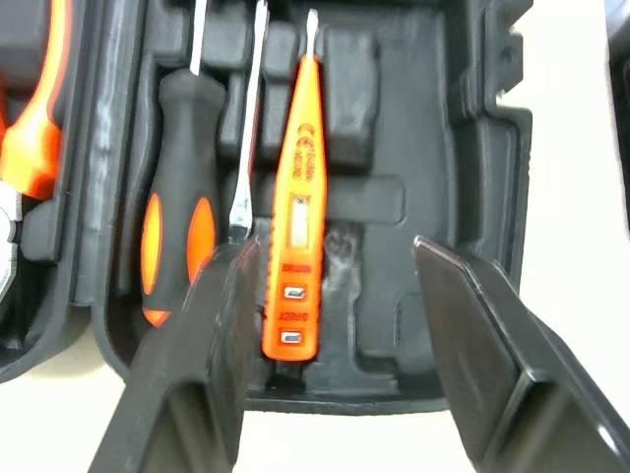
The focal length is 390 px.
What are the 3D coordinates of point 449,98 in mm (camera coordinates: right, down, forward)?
(54, -55, 157)

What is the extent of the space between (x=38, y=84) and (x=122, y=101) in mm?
38

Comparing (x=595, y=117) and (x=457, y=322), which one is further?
(x=595, y=117)

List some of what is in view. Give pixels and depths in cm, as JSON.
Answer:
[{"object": "orange tester pen", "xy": [296, 222], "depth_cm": 14.0}]

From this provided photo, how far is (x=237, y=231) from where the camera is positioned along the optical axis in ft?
0.48

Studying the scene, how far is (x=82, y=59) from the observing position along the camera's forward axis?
13.0 cm

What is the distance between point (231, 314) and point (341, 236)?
90 millimetres

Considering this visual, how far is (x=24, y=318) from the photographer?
0.477 ft

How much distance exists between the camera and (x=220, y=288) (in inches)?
2.72

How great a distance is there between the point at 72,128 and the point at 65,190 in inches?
0.82

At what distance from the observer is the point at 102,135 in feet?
0.43

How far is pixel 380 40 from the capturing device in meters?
0.16

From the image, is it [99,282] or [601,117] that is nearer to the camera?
[99,282]

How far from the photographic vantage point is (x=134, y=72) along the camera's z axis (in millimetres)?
133

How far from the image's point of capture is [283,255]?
0.456ft

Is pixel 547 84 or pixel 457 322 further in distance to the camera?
pixel 547 84

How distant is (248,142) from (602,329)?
0.566 feet

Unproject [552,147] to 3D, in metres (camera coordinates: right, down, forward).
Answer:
(0.109, -0.040, 0.178)
